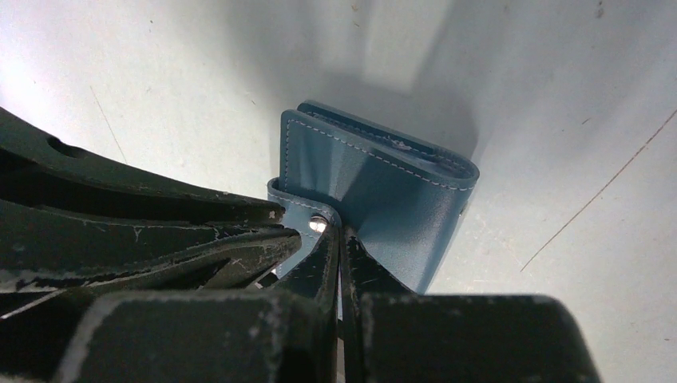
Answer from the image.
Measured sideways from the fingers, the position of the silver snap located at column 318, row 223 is 0.010 metres left.
